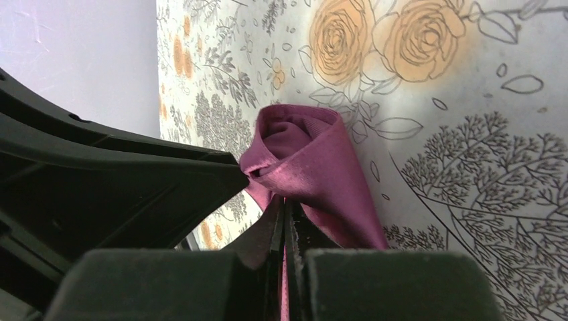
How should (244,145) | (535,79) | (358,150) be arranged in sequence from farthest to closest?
(244,145) → (358,150) → (535,79)

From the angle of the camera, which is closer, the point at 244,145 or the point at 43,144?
the point at 43,144

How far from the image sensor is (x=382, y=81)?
0.360 feet

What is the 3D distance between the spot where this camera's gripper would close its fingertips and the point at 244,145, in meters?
0.09

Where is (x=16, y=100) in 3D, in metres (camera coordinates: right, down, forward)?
(-0.107, -0.025, 0.113)

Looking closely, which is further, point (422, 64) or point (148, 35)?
point (148, 35)

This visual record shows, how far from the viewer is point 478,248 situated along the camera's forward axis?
8.9 cm

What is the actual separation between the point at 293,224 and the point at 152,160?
68mm

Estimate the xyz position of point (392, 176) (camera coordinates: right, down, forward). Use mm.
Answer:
(41, 5, 113)

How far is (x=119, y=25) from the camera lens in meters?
0.44

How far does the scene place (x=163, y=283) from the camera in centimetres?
3.1

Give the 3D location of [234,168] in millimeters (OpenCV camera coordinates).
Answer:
(-26, 2, 145)

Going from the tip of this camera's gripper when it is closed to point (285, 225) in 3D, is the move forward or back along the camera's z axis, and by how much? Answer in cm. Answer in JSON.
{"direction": "back", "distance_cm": 5.0}

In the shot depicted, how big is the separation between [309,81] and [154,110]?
48.3cm

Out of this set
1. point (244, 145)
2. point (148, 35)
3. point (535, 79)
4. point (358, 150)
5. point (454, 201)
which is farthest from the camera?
point (148, 35)

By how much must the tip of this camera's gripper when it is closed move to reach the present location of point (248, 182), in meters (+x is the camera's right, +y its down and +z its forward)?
(-0.019, -0.008, 0.003)

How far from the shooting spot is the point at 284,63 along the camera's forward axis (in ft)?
0.53

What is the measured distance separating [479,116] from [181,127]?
0.36m

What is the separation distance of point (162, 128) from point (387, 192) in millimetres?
463

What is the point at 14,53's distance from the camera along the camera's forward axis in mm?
399

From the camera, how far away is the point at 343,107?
0.13 meters

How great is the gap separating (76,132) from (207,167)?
0.188 feet

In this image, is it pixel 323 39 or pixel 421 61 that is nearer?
pixel 421 61

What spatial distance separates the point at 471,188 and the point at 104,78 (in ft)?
1.79

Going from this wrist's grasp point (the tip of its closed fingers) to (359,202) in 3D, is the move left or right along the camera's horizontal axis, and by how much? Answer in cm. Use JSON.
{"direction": "right", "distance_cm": 2.7}

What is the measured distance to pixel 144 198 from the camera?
12.7 cm

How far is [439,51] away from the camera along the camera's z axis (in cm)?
9.0
